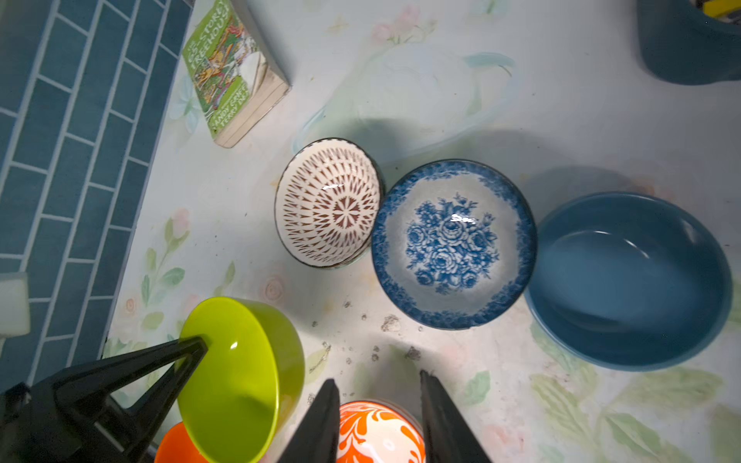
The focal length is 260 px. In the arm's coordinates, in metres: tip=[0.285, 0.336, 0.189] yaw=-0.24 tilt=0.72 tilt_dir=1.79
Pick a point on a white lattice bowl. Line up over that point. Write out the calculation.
White lattice bowl: at (330, 187)
Where the gripper would land: (438, 323)
Error right in the image ≈ -0.107 m
Error up in the image ≈ 0.132 m
Image right, in the arm's axes = (cos(yaw), sin(yaw)) = (cos(-0.24), sin(-0.24)) = (0.971, -0.238)
Image up, in the arm's axes = (-sin(yaw), cos(yaw)) = (0.238, 0.971)
Move = error right · image right + error up · image up = -0.107 · (0.971, -0.238) + 0.132 · (0.238, 0.971) = (-0.072, 0.154) m
New position = tip + move = (0.285, 0.336) + (-0.072, 0.154) = (0.213, 0.490) m
Distance to move = √((-0.072)² + 0.154²) = 0.170 m
Lined up before moving (within 0.02 m)? 0.170 ≥ 0.02, so no
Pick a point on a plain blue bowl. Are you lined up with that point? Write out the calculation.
Plain blue bowl: at (629, 293)
Where the gripper would land: (438, 323)
Error right in the image ≈ 0.149 m
Error up in the image ≈ 0.030 m
Image right, in the arm's axes = (cos(yaw), sin(yaw)) = (cos(-0.24), sin(-0.24)) = (0.971, -0.238)
Image up, in the arm's axes = (-sin(yaw), cos(yaw)) = (0.238, 0.971)
Move = error right · image right + error up · image up = 0.149 · (0.971, -0.238) + 0.030 · (0.238, 0.971) = (0.152, -0.006) m
New position = tip + move = (0.285, 0.336) + (0.152, -0.006) = (0.437, 0.330) m
Distance to move = √(0.152² + (-0.006)²) = 0.152 m
Lined up (within 0.02 m)? 0.152 ≥ 0.02, so no
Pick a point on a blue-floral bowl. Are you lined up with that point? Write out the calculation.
Blue-floral bowl: at (454, 238)
Where the gripper would land: (438, 323)
Error right in the image ≈ 0.021 m
Error up in the image ≈ 0.073 m
Image right, in the arm's axes = (cos(yaw), sin(yaw)) = (cos(-0.24), sin(-0.24)) = (0.971, -0.238)
Image up, in the arm's axes = (-sin(yaw), cos(yaw)) = (0.238, 0.971)
Move = error right · image right + error up · image up = 0.021 · (0.971, -0.238) + 0.073 · (0.238, 0.971) = (0.038, 0.066) m
New position = tip + move = (0.285, 0.336) + (0.038, 0.066) = (0.323, 0.402) m
Distance to move = √(0.038² + 0.066²) = 0.076 m
Lined up (within 0.02 m)? 0.076 ≥ 0.02, so no
